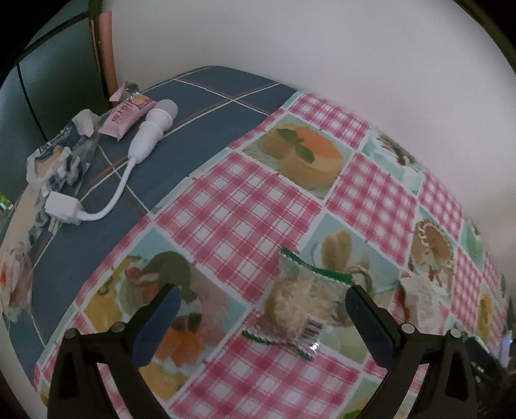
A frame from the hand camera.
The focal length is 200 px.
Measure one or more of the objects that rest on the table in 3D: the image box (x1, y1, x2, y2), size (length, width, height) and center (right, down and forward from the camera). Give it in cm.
1. clear plastic snack packet: [242, 248, 352, 360], [7.8, 6.6, 2.3], [3.5, 7.6, 14.0] cm

